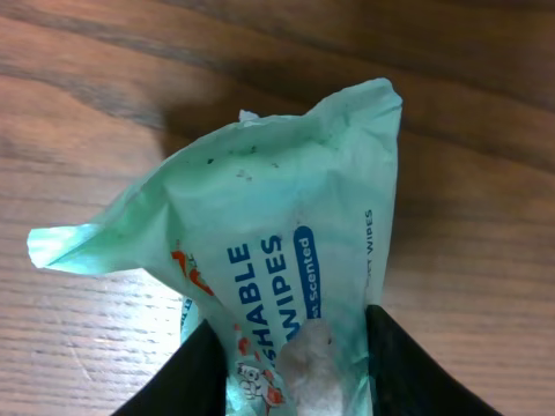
Q: How much more remote from the camera is the spot at pixel <456, 371> than the spot at pixel <291, 156> (inches)?
A: Something like 1.6 inches.
Q: Estimate the camera's range to the spot at pixel <398, 172>. (in inches)
A: 4.0 inches, roughly.
Q: The spot at pixel <259, 327> is how far from the camera (inches)?
A: Roughly 3.1 inches from the viewpoint.
Q: please estimate depth for the spot at pixel <538, 59>
(in inches)
A: That's 3.7 inches.
Q: Estimate, in the real 3D scene, the distance from the spot at pixel <538, 59> to the spot at pixel <448, 128>. (in inches)
A: Roughly 1.1 inches in a straight line.
